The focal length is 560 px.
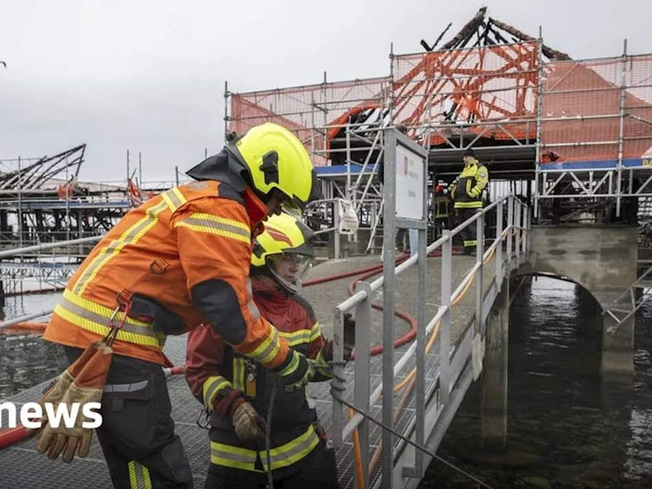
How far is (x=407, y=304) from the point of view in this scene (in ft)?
23.2

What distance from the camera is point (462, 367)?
16.3 ft

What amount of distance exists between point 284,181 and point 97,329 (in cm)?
84

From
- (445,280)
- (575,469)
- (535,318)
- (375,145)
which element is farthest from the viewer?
(535,318)

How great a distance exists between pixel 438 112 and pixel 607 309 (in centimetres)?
554

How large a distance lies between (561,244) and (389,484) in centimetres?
956

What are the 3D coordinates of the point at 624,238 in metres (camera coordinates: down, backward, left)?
(-0.11, -10.93, -5.74)

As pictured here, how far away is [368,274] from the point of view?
321 inches

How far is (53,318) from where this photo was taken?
6.56ft

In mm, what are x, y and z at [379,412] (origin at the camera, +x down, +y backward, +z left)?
(1149, -3823, -363)

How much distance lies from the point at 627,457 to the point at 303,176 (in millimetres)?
9294

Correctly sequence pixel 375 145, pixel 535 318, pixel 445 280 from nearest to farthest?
1. pixel 445 280
2. pixel 375 145
3. pixel 535 318

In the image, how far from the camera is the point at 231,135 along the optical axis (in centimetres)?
219

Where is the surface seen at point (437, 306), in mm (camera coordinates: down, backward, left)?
(704, -6360, -1255)

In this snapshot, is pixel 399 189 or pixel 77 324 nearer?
pixel 77 324

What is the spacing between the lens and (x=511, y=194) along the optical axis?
28.8 feet

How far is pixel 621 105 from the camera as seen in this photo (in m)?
10.7

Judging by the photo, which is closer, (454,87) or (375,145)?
(375,145)

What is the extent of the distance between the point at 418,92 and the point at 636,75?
14.4ft

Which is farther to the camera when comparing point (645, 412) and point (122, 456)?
point (645, 412)

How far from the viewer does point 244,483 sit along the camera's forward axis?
2442 millimetres

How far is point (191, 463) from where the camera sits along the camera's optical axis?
3.22m

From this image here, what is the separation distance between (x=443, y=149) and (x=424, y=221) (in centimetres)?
965
